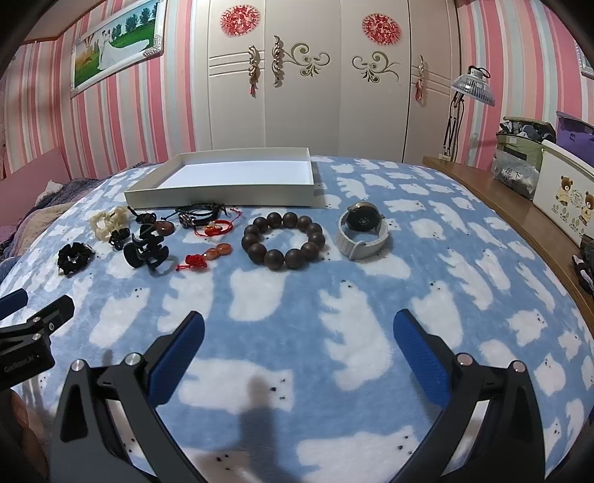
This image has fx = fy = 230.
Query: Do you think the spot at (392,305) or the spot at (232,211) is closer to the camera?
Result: the spot at (392,305)
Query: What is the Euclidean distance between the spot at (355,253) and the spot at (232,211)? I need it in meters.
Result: 0.184 m
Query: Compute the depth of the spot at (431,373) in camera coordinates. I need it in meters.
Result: 0.065 m
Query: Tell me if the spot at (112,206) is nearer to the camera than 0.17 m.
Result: no
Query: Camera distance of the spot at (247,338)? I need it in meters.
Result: 0.159 m
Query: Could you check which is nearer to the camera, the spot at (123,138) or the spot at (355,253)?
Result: the spot at (355,253)
